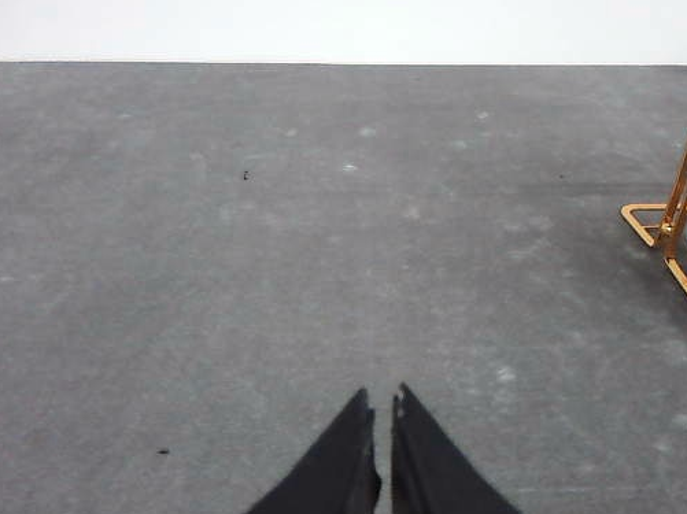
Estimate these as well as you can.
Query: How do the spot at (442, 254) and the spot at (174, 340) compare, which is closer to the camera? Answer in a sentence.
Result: For the spot at (442, 254) versus the spot at (174, 340), closer to the camera is the spot at (174, 340).
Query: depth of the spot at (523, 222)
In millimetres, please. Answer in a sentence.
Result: The spot at (523, 222) has a depth from the camera of 405 millimeters.
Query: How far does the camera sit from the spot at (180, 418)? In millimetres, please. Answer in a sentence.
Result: From where the picture was taken, the spot at (180, 418) is about 270 millimeters away.
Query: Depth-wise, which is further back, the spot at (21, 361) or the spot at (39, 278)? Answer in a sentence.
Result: Measured from the camera, the farther of the spot at (21, 361) and the spot at (39, 278) is the spot at (39, 278).
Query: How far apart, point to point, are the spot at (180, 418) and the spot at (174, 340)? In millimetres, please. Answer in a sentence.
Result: distance from the spot at (180, 418) to the spot at (174, 340) is roughly 52 millimeters
